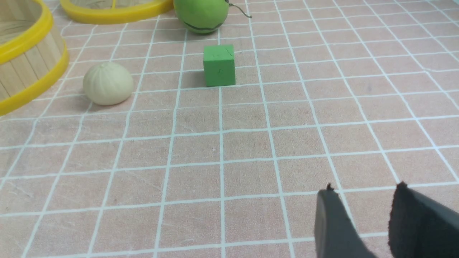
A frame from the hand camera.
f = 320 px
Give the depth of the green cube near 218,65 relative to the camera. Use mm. 366mm
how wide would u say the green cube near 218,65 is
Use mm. 35mm
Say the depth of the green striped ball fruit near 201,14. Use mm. 440mm
